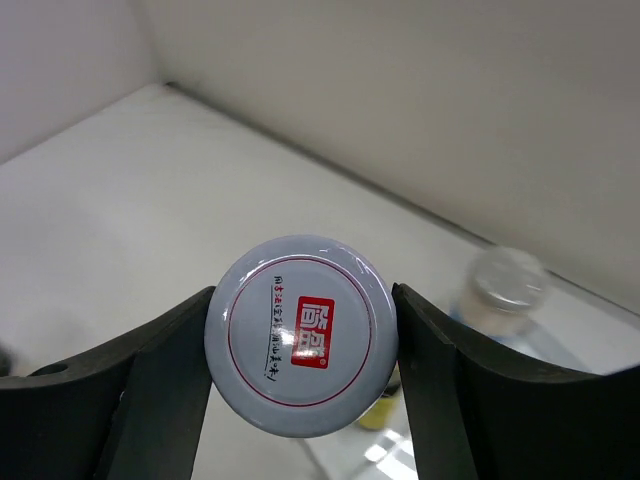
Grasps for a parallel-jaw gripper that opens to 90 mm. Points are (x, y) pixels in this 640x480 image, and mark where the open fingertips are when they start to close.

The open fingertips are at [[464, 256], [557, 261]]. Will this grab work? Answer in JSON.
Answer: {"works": false, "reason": "slips"}

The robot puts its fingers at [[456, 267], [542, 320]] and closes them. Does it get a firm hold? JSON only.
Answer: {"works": true}

